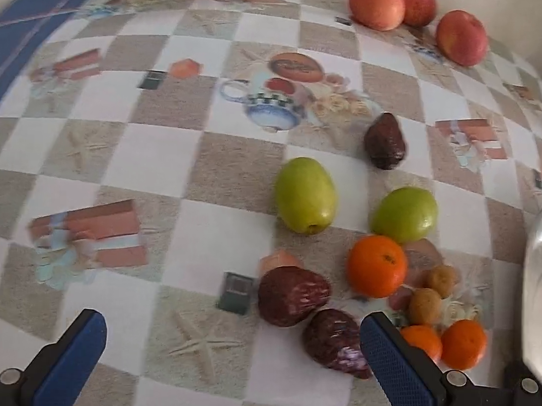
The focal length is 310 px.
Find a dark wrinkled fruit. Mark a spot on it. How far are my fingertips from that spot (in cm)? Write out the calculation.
Where the fingertips would meet: pixel (229, 301), depth ≈ 13.1 cm
Dark wrinkled fruit: pixel (289, 293), depth ≈ 15.3 cm
Ahead = object depth − fingertip depth = 15.3 − 13.1 = 2.2 cm
Right of the fingertips ≈ 3.1 cm
Down from the fingertips ≈ 0.2 cm
Straight-line distance = √(ahead² + right² + down²) = √(2.2² + 3.1² + 0.2²) = 3.8 cm
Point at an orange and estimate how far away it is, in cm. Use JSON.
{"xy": [378, 261], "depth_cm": 15.9}
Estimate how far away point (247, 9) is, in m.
0.291
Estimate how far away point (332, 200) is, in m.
0.172
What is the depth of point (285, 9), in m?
0.293
